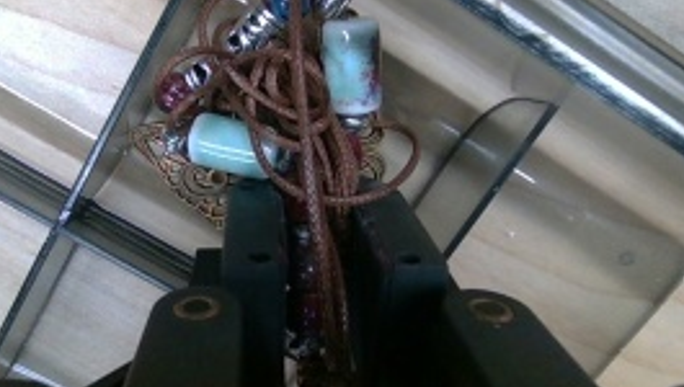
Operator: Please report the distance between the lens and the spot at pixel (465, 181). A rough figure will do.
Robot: Roughly 12 centimetres.
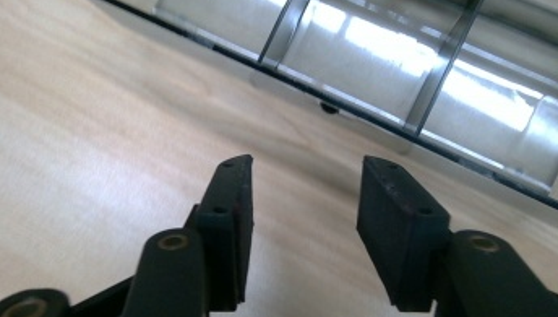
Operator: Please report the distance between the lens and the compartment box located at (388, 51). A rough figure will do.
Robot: Roughly 15 centimetres.
